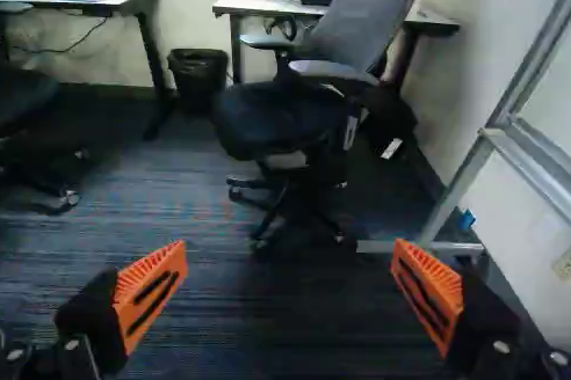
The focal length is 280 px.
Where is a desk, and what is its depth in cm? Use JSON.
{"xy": [239, 5], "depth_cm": 136.4}
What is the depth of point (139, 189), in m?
1.428
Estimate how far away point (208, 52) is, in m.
1.884
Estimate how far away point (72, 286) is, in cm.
102.8
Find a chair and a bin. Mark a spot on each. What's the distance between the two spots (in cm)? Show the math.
Chair: at (290, 116), depth ≈ 99.1 cm
Bin: at (200, 70), depth ≈ 179.6 cm
Offset in the image plane ≈ 75.4 cm
Depth offset = 179.6 - 99.1 = 80.5 cm
Distance = sqrt(offset in the image plane^2 + depth offset^2) = sqrt(75.4^2 + 80.5^2) = 110.3 cm
